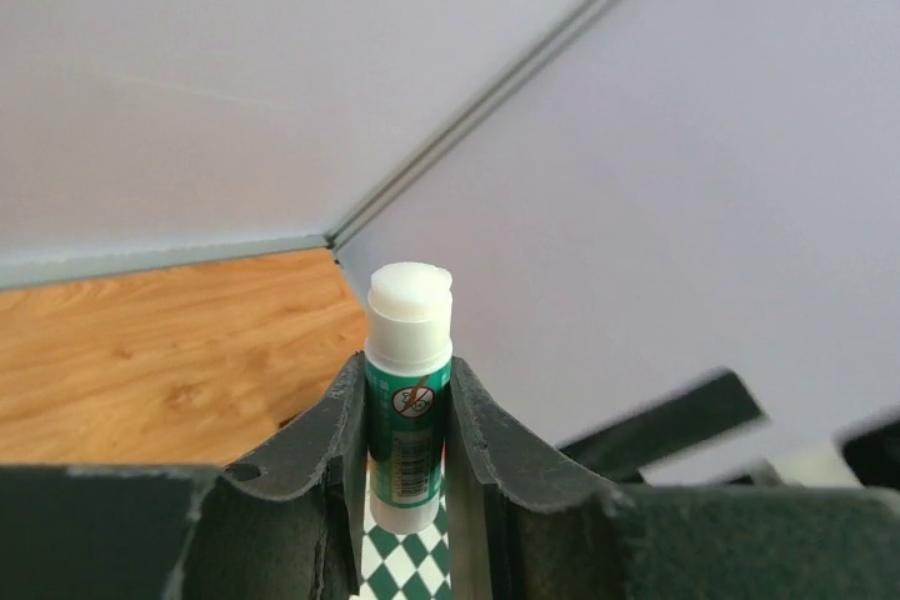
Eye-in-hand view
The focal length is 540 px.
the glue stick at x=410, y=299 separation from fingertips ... 4.6 cm
